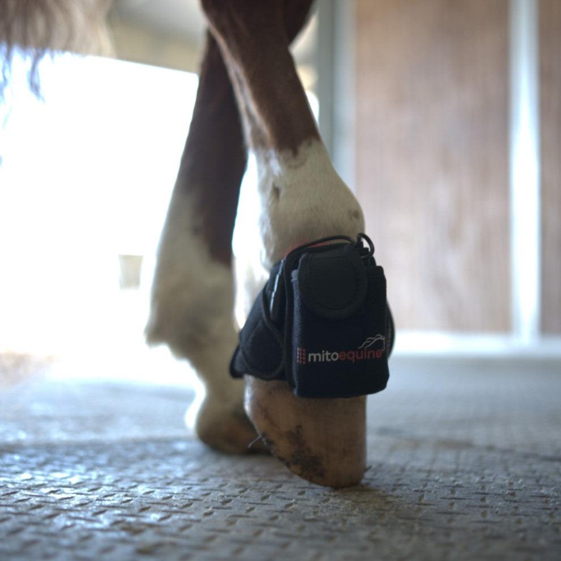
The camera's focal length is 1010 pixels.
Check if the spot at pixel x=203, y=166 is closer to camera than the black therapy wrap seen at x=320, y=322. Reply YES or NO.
NO.
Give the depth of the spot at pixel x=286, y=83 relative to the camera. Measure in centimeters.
108.8
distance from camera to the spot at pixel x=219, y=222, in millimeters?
1303
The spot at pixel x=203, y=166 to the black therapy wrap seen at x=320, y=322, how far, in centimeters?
41.2
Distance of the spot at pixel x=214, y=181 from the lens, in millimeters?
1305
